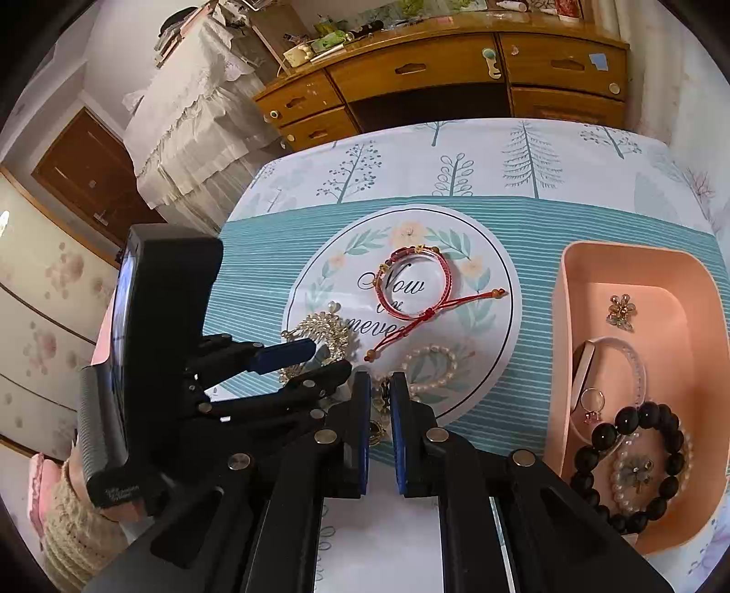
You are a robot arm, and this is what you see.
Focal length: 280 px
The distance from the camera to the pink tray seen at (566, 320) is 12.0 cm.
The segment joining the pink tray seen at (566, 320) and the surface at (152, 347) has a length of 17.5 cm.
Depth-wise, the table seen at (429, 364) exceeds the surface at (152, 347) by 12.2 cm.
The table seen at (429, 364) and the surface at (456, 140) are 25.9 cm apart.
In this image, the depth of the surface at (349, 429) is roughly 8.3 cm.
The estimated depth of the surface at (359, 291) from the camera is 23.5 cm.
